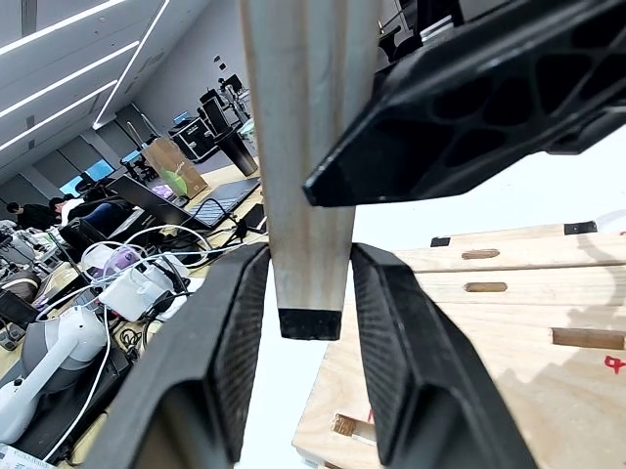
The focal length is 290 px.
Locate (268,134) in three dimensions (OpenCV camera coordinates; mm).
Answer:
(-10, -26, 70)

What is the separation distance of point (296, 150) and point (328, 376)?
0.772ft

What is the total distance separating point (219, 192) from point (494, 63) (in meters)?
1.125

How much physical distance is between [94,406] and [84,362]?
0.305 feet

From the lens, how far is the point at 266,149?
73mm

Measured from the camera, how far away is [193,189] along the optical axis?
1357 mm

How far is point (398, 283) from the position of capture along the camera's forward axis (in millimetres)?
70

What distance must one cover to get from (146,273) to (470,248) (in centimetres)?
55.2

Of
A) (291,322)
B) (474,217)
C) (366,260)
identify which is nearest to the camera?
(366,260)

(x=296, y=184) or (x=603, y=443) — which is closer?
(x=296, y=184)

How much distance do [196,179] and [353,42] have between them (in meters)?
1.429

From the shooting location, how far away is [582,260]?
0.699 ft

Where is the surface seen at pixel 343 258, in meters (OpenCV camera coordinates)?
(0.011, 0.005, 0.099)

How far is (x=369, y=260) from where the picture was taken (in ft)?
0.281

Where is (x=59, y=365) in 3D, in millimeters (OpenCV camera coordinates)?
(-411, 203, 483)

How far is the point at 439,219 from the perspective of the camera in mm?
375

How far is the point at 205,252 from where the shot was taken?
70.9 centimetres

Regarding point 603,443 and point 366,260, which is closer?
point 366,260

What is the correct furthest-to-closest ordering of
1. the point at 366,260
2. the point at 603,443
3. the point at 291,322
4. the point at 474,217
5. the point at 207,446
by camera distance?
the point at 474,217
the point at 603,443
the point at 291,322
the point at 366,260
the point at 207,446

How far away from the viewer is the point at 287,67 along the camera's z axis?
60mm

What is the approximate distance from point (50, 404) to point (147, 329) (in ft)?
0.647

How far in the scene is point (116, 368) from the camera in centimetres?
48.6

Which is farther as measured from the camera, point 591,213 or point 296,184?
point 591,213
